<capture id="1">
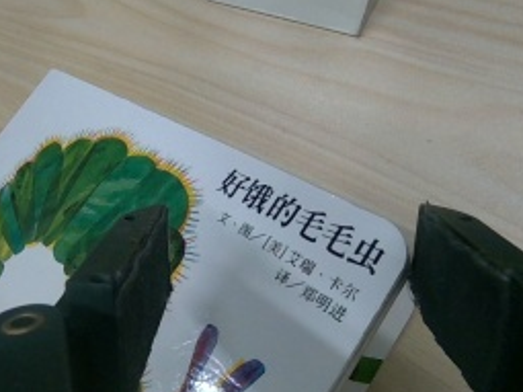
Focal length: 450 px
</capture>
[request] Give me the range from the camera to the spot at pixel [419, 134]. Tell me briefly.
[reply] Roughly 6.6 in.
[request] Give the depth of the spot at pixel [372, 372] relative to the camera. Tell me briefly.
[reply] That's 5.6 in.
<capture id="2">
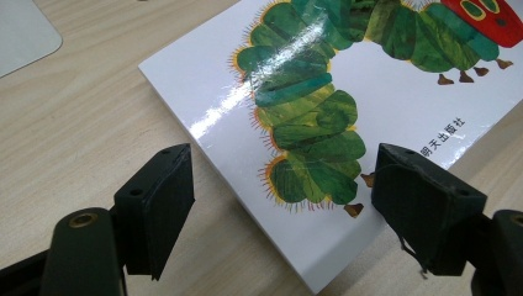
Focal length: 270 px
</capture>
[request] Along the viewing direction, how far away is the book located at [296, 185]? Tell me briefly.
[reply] I'd estimate 3.8 in.
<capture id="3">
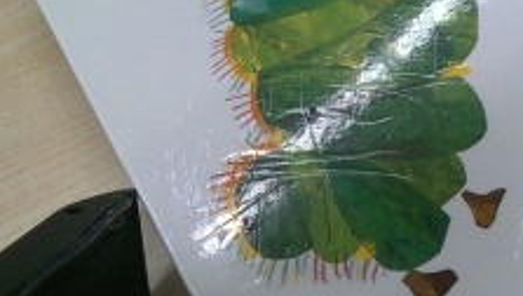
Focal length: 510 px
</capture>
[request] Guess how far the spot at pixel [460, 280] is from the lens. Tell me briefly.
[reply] That's 2.8 in.
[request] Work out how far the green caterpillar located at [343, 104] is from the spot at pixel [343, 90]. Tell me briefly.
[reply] roughly 0.1 in
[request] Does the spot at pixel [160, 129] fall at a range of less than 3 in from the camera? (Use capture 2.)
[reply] No
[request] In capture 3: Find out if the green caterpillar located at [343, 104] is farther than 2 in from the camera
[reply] Yes
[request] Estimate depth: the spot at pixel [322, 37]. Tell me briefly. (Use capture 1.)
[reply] Around 7.6 in.
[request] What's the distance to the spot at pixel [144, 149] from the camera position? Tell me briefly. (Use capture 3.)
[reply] Estimated at 3.8 in.
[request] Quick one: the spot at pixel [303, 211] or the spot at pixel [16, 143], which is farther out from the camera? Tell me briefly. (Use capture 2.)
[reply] That would be the spot at pixel [16, 143].
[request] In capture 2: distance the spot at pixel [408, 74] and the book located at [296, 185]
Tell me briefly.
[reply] Somewhere around 2.9 in.
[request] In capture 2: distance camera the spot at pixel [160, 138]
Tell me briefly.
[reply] Roughly 5.4 in from the viewpoint.
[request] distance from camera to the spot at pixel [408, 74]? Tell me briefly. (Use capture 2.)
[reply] About 4.7 in.
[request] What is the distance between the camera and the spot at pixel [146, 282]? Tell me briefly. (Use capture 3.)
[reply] The camera is 3.7 in from the spot at pixel [146, 282].
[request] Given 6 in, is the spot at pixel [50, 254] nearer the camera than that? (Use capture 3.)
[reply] Yes
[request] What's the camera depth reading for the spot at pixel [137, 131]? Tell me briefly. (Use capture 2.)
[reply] Around 5.4 in.
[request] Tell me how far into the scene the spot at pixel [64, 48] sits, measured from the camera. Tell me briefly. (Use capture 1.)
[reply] The camera is 8.9 in from the spot at pixel [64, 48].
